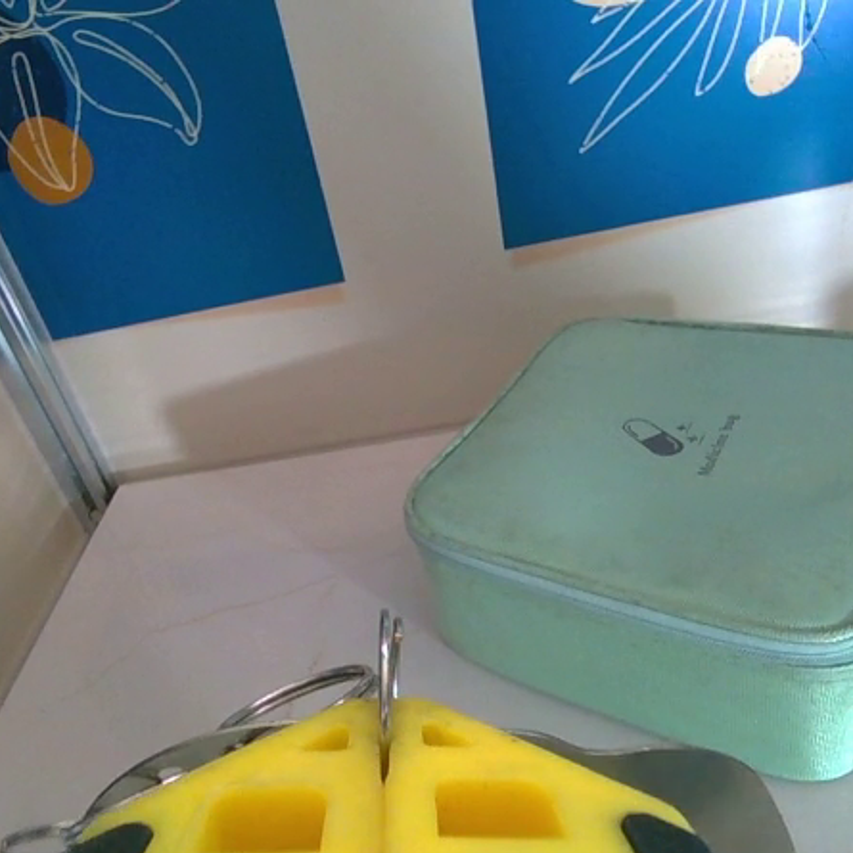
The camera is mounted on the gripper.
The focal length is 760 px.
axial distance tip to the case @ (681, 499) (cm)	24.8
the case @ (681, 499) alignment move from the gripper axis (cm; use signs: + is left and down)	(-14.3, 10.1)
